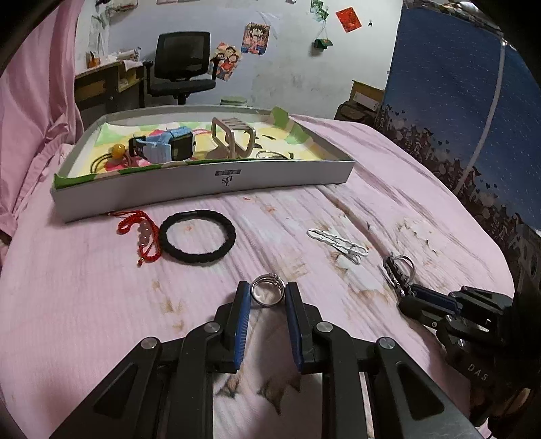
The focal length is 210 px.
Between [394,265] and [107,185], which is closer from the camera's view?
[107,185]

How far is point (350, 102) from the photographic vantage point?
51.73 inches

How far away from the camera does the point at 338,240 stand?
0.17m

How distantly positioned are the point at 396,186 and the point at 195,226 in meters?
0.33

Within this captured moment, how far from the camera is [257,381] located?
76 millimetres

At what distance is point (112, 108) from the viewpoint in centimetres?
55.8

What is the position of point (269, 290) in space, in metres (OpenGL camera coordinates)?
(0.001, -0.031, -0.114)

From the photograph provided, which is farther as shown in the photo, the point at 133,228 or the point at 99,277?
the point at 133,228

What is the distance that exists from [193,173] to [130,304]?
10.9 centimetres

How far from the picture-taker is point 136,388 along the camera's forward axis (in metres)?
0.04

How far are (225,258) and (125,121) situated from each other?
32.2 centimetres

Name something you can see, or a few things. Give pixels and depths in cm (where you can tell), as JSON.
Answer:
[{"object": "silver ring", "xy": [268, 289]}, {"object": "white tray", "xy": [210, 182], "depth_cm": 16.9}]

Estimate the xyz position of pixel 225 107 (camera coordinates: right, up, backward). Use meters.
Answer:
(-0.080, 0.245, -0.338)

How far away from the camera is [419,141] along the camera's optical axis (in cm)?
88.9

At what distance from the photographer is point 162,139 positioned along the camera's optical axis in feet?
0.53

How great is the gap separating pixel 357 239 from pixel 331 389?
0.16m

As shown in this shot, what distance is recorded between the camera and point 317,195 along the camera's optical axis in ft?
0.73

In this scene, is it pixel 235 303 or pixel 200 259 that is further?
pixel 200 259
